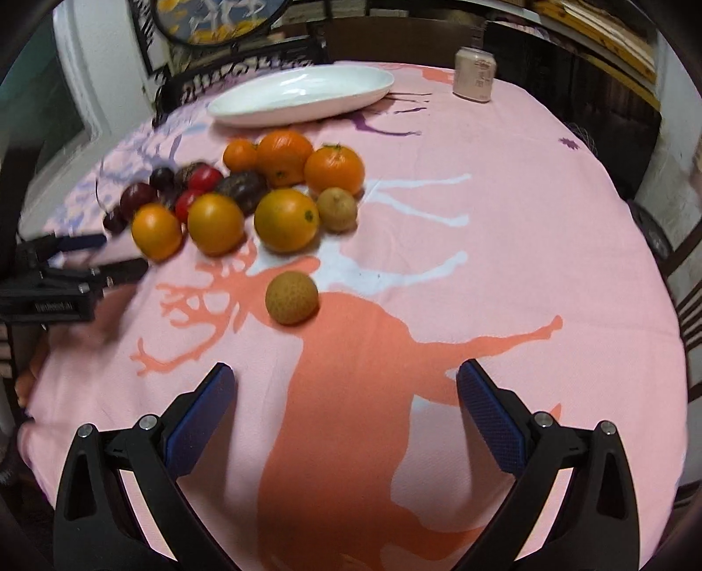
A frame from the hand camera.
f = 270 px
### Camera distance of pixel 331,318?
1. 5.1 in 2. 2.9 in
1

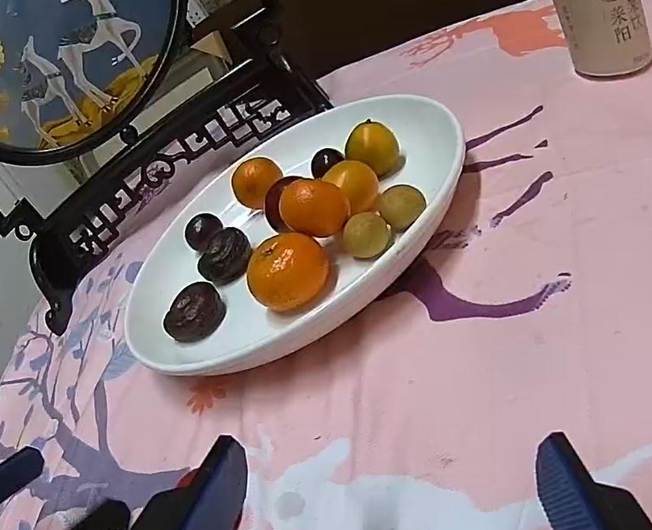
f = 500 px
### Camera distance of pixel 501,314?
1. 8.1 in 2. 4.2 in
1

